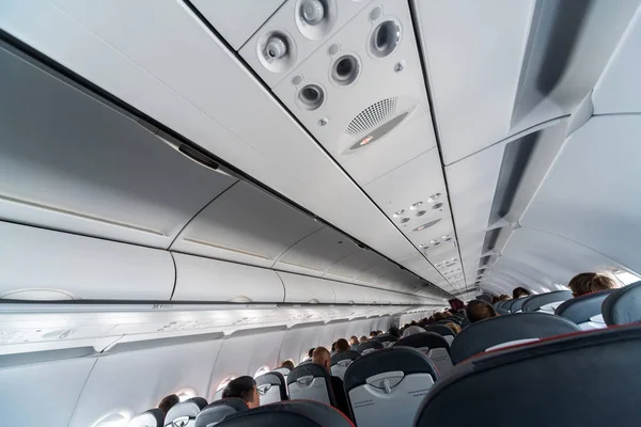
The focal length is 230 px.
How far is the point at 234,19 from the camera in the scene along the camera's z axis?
1076mm

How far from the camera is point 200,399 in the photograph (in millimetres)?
4039

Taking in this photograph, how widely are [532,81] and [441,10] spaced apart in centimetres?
156

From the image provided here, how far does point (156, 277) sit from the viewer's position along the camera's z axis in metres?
2.54

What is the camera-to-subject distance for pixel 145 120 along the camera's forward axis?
4.97 ft

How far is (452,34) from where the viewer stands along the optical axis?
136cm

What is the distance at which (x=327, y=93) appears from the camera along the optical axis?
1.50 metres

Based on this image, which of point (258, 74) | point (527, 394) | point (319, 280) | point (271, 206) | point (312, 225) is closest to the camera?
point (527, 394)

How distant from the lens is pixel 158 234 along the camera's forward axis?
2652 mm

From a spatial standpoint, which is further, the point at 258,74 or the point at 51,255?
the point at 51,255

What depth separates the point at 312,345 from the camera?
966 cm

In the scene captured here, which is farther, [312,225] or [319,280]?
[319,280]

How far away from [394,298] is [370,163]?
38.8 feet

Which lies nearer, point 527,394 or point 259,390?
point 527,394

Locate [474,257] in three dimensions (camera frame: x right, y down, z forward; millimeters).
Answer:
(5891, 1692, 8773)

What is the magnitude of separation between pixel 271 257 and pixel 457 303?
35653mm

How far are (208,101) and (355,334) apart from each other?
14.1 m

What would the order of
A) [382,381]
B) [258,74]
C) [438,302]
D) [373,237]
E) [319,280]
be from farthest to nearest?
[438,302] > [319,280] > [373,237] > [382,381] > [258,74]

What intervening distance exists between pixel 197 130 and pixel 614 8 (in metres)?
2.88

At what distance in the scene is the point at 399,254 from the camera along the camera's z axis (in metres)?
5.88

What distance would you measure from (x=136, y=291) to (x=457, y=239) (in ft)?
21.2

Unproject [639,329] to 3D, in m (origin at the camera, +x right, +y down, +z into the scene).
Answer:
(0.66, 0.24, 0.48)

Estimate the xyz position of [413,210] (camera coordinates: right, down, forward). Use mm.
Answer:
(1454, -42, 3576)
